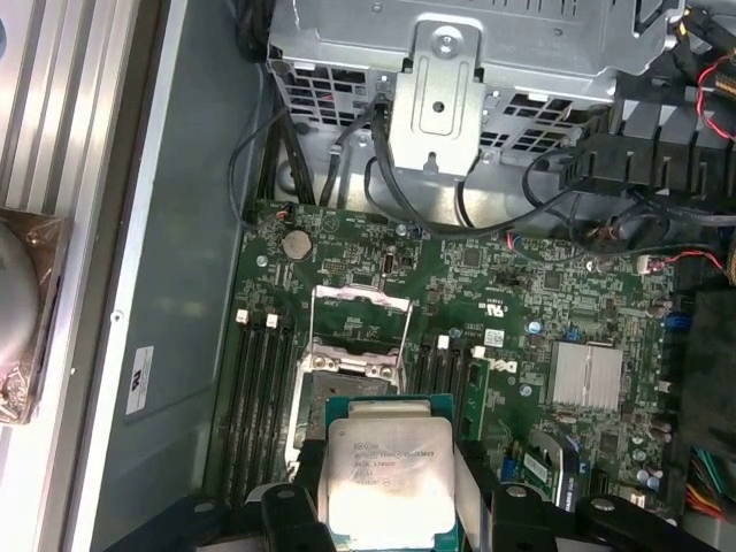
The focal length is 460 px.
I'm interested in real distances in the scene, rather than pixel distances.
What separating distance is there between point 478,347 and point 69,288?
30.8 cm

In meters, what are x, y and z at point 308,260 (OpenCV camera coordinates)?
(-0.040, -0.015, 0.323)

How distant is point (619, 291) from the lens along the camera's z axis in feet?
1.044

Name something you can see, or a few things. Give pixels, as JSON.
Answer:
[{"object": "cpu cover", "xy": [361, 294]}]

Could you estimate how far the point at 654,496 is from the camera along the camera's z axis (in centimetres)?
30.6

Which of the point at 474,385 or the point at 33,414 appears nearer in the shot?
the point at 474,385

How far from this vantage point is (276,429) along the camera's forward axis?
314mm

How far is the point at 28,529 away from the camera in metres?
0.336

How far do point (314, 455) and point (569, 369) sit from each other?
223 millimetres

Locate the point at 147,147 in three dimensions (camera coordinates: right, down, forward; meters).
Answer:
(-0.085, -0.052, 0.177)

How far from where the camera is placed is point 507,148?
33.1cm

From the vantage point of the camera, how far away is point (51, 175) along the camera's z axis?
13.99 inches

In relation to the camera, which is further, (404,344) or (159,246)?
(404,344)

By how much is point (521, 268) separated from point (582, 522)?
0.234 metres

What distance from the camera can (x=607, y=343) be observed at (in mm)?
308

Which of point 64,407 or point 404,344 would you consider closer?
point 64,407

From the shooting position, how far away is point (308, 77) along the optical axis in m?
0.270

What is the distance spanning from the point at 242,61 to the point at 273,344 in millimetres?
184
